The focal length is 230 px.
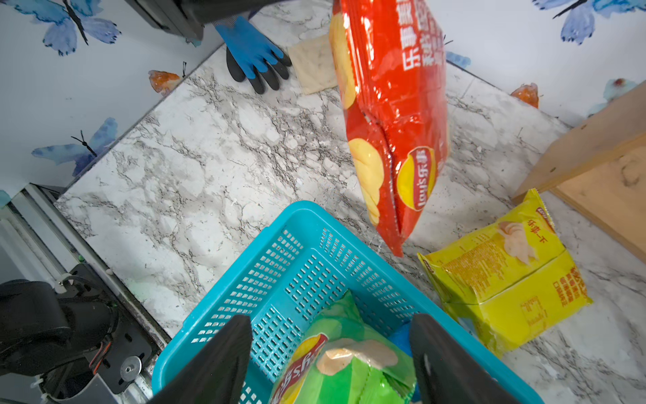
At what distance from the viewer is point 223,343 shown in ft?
0.243

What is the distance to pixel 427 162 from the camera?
4.50 inches

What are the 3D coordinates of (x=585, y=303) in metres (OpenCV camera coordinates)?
(0.352, 0.130, 0.304)

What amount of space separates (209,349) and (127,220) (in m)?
0.466

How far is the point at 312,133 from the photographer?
0.449 m

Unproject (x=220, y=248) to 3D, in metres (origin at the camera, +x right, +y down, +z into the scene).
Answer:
(-0.178, 0.077, 0.387)

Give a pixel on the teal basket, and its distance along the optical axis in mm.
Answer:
[280, 251], 317 mm

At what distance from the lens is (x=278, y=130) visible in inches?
17.85

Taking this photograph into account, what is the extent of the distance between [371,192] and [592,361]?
1.507 feet

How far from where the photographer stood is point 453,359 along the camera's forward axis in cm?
6.8

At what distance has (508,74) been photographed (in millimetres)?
455

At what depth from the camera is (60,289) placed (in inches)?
14.03

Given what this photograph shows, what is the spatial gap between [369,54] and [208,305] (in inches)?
11.15

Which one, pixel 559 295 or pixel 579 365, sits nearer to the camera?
pixel 559 295

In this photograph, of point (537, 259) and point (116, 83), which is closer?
point (537, 259)

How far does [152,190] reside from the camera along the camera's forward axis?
0.424m

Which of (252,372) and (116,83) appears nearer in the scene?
(252,372)

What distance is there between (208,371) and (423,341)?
0.240ft
